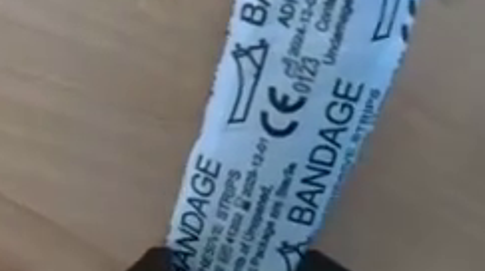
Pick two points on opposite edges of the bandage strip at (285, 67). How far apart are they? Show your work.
True size ≈ 2.4 cm
Opposite edges: (224, 47), (383, 99)
Size in pixels = √((383 − 224)² + (99 − 47)²) = 167 px
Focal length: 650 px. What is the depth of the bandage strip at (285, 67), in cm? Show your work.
Distance = focal length × true size / size in pixels = 650 × 2.4 / 167 = 9.3 cm
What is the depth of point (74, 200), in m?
0.101
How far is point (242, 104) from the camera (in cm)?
9.3
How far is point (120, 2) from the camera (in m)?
0.094
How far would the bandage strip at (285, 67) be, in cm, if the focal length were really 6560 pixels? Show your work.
Distance = focal length × true size / size in pixels = 6560 × 2.4 / 167 = 94.3 cm
